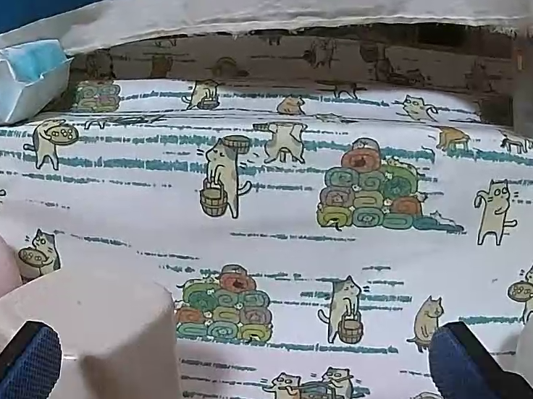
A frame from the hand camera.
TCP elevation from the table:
118mm
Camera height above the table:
189mm
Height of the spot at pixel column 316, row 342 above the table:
0mm
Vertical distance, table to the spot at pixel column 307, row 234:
78mm
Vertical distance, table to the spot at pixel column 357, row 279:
42mm
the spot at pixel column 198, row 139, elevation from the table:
142mm
